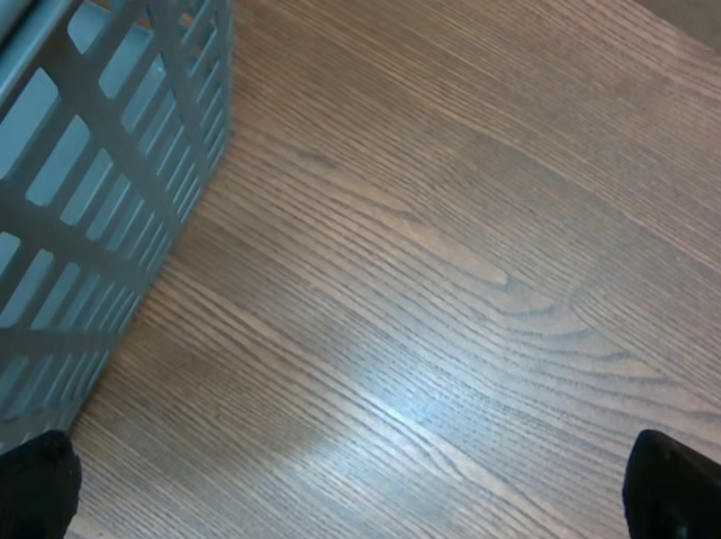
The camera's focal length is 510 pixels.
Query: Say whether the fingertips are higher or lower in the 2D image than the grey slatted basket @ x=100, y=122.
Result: lower
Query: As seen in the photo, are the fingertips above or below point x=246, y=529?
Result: above
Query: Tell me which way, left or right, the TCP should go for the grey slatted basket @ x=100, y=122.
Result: left
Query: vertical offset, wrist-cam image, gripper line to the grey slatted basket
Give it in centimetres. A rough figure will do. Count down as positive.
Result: -5
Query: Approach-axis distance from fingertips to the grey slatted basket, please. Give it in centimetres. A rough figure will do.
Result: 8
